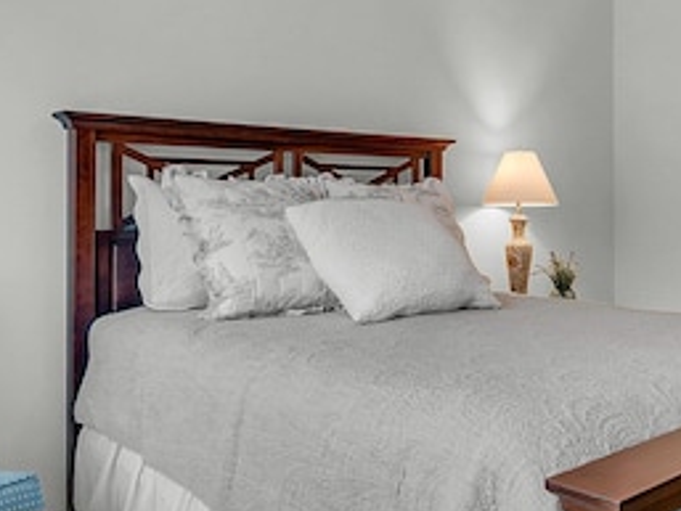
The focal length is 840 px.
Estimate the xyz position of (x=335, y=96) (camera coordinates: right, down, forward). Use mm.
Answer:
(-9, -655, 3476)

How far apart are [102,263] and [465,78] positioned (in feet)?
6.26

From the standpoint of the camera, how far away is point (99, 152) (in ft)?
9.62

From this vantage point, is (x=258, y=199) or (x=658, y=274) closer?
(x=258, y=199)

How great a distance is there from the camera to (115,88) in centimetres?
294

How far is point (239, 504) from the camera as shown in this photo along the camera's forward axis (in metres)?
1.88

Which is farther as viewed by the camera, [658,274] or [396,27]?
[658,274]

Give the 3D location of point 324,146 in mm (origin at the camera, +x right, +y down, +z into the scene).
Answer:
(-48, -423, 3287)

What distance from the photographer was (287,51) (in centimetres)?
334

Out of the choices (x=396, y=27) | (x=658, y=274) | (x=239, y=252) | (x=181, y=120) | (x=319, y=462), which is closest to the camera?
(x=319, y=462)

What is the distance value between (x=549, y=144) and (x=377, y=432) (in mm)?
3106

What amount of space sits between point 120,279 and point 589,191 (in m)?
2.67

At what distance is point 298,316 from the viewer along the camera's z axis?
2.45 m

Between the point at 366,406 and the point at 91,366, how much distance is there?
134 centimetres

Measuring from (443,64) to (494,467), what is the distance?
2.83m

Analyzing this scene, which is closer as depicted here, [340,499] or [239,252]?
[340,499]

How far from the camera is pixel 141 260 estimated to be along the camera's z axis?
2.75m

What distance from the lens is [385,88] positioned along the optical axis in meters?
3.63

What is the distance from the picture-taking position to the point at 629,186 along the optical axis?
14.9 ft

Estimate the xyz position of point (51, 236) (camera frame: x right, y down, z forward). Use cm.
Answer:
(-90, -7, 288)

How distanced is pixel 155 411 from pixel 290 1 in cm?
177

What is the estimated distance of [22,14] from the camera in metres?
2.77

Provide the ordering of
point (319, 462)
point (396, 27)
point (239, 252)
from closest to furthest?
point (319, 462)
point (239, 252)
point (396, 27)
